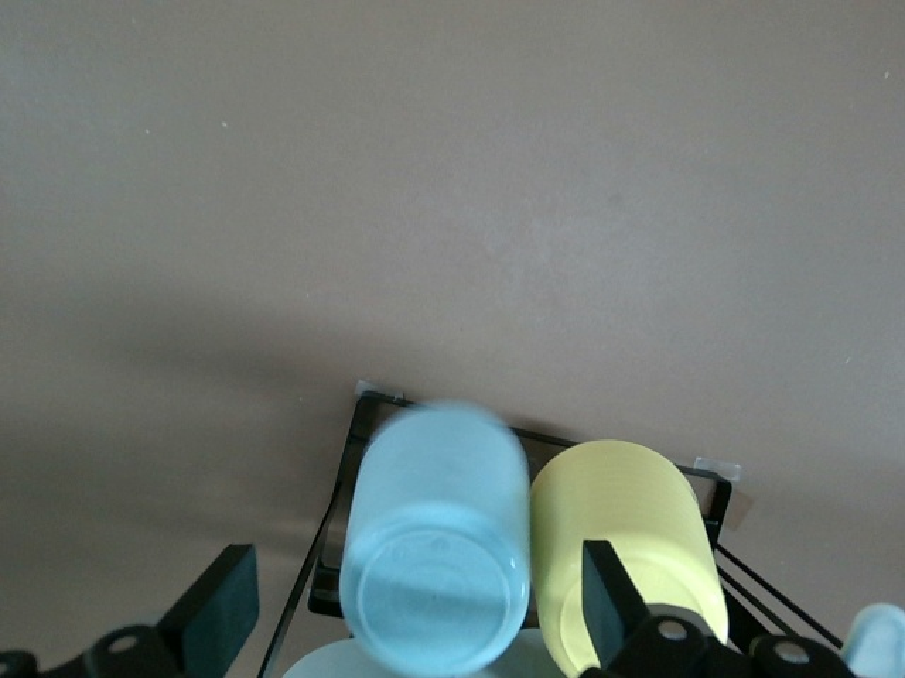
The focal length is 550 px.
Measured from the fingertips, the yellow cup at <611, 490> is 3 inches away.
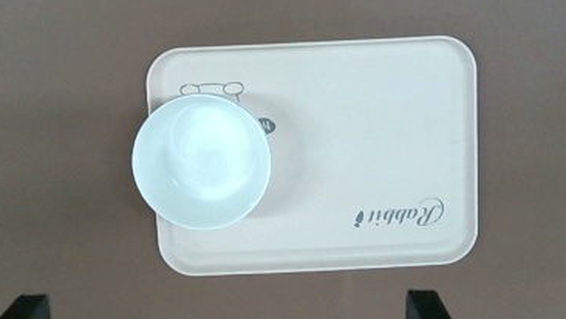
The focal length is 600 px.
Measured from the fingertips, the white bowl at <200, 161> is 16 inches away.
